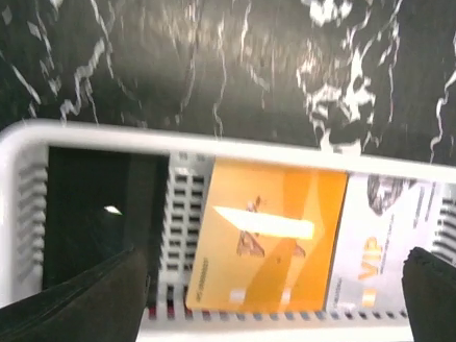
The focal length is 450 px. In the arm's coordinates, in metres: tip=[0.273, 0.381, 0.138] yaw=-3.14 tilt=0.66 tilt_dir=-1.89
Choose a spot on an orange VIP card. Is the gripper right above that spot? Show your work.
Orange VIP card: at (268, 234)
Where the gripper would land: (231, 194)
Offset right in the image ≈ 0.019 m
Offset up in the image ≈ -0.024 m
Image right, in the arm's axes = (cos(yaw), sin(yaw)) = (cos(-3.14), sin(-3.14)) = (-1.000, -0.002)
Image up, in the arm's axes = (-sin(yaw), cos(yaw)) = (0.002, -1.000)
Move = offset right × image right + offset up × image up = 0.019 × (-1.000, -0.002) + (-0.024) × (0.002, -1.000) = (-0.019, 0.024) m
Goal = tip + move = (0.273, 0.381) + (-0.019, 0.024) = (0.254, 0.405) m
Distance to move = √((-0.019)² + 0.024²) = 0.031 m
Lined up (within 0.02 m)? 0.031 ≥ 0.02, so no
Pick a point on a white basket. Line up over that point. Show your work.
White basket: at (10, 197)
Where the gripper would land: (231, 194)
Offset right in the image ≈ -0.099 m
Offset up in the image ≈ 0.008 m
Image right, in the arm's axes = (cos(yaw), sin(yaw)) = (cos(-3.14), sin(-3.14)) = (-1.000, -0.002)
Image up, in the arm's axes = (-sin(yaw), cos(yaw)) = (0.002, -1.000)
Move = offset right × image right + offset up × image up = -0.099 × (-1.000, -0.002) + 0.008 × (0.002, -1.000) = (0.099, -0.008) m
Goal = tip + move = (0.273, 0.381) + (0.099, -0.008) = (0.372, 0.373) m
Distance to move = √(0.099² + (-0.008)²) = 0.099 m
Lined up already (within 0.02 m)? 0.099 ≥ 0.02, so no
